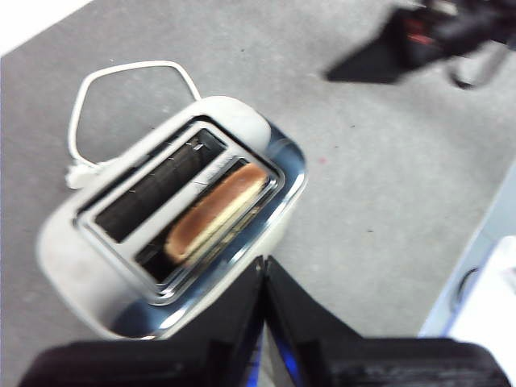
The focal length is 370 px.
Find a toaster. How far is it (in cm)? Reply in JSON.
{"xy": [101, 253], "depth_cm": 31.5}
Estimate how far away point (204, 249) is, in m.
0.32
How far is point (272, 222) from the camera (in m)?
0.35
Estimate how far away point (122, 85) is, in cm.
61.8
